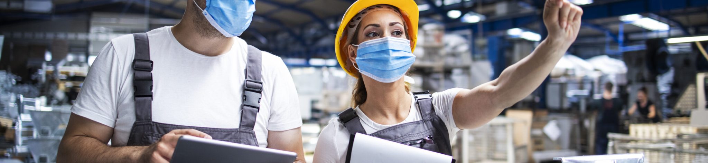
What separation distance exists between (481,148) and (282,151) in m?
4.89

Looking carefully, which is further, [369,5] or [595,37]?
[595,37]

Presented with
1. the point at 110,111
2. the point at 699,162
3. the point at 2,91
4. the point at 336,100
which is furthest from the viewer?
the point at 336,100

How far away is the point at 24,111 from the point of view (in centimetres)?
368

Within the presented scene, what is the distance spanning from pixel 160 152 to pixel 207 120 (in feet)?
1.05

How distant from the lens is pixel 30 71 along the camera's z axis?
388 cm

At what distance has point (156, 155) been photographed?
112 cm

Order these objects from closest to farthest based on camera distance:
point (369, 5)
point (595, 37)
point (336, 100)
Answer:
point (369, 5) < point (595, 37) < point (336, 100)

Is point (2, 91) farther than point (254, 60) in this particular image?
Yes

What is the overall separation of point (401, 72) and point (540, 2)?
7143 millimetres

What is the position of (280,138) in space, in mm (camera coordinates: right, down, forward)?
(-264, 205, 1552)

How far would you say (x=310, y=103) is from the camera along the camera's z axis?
8.32 meters

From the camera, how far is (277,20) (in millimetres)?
6613

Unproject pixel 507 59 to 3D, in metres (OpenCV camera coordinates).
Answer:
(3.02, -0.44, 8.49)

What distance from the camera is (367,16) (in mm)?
1626

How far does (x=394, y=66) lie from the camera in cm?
155

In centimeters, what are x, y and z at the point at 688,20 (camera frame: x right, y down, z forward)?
(370, -67, 476)

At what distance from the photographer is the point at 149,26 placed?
4.71 metres

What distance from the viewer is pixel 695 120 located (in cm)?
420

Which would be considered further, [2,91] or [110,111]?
[2,91]

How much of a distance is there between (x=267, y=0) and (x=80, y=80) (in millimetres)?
2691

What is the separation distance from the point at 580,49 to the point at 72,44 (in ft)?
23.1

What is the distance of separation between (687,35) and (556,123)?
2.61 metres
